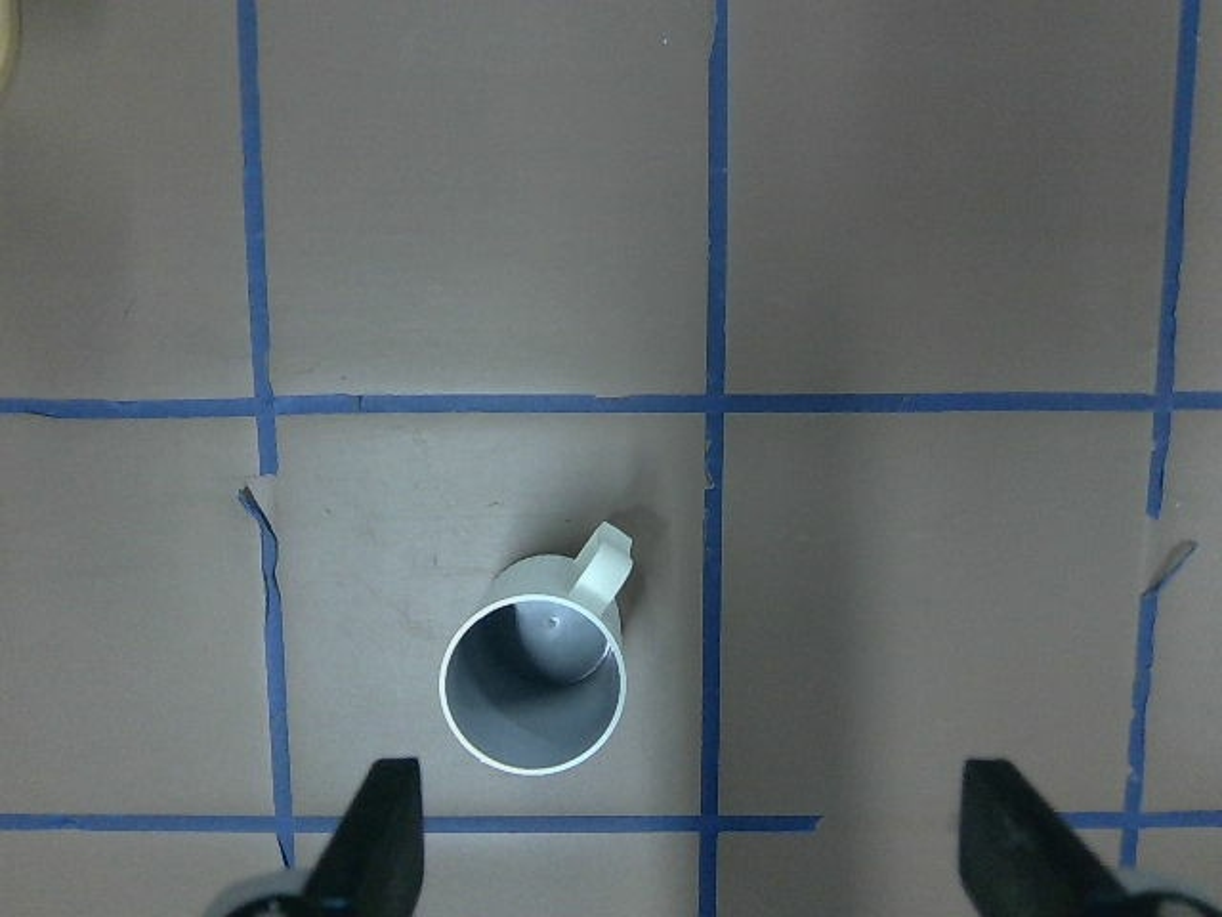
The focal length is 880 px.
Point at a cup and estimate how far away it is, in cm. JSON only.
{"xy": [531, 682], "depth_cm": 46.6}
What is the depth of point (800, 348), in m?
0.449
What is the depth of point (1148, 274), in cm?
44.0
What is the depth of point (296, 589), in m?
0.473
